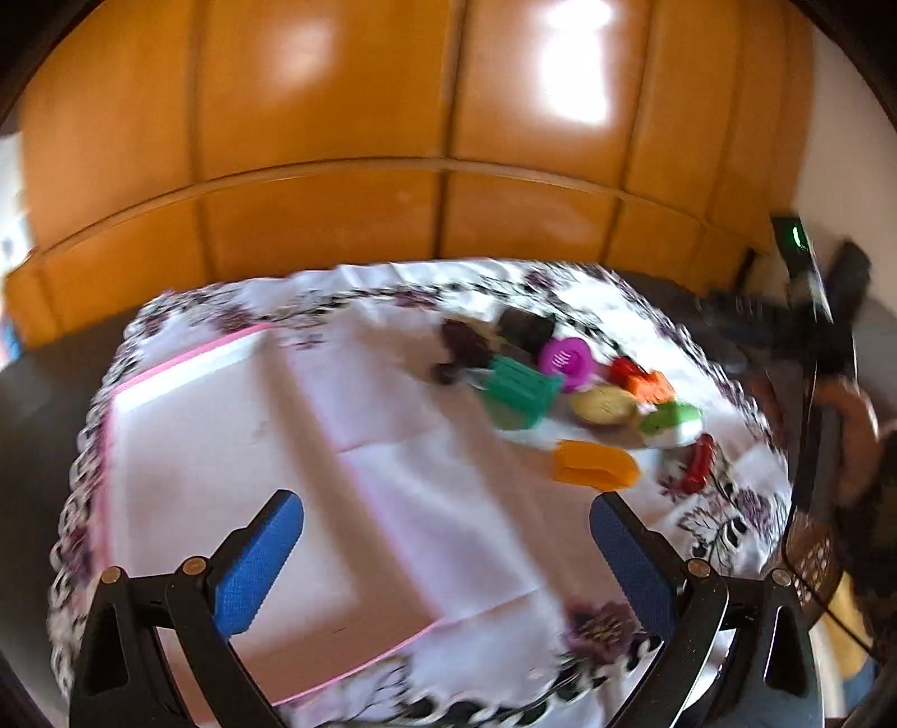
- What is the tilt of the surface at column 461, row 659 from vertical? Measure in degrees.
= 88
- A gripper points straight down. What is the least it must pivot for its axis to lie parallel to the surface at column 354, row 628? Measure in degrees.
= 88
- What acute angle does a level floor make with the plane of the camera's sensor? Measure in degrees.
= 52
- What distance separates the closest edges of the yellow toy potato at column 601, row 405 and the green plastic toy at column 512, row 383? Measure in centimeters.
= 1.8
